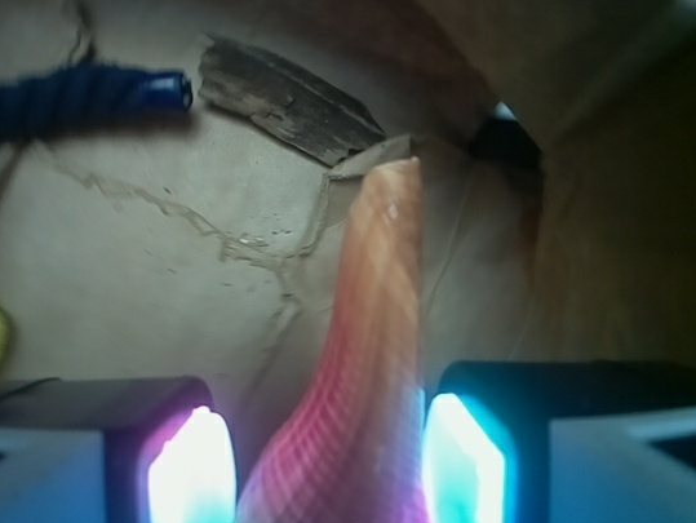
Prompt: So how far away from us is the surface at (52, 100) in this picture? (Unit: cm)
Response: I'd estimate 11.2 cm.

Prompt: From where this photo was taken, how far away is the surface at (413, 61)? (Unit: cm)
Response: The camera is 14.6 cm from the surface at (413, 61).

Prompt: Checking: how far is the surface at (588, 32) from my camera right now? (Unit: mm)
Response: Approximately 72 mm.

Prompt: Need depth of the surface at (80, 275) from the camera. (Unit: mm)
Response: I'd estimate 133 mm.

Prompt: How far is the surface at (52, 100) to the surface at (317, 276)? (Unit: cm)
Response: About 9.9 cm.

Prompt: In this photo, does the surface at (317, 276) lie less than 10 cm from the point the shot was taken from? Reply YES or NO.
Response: NO

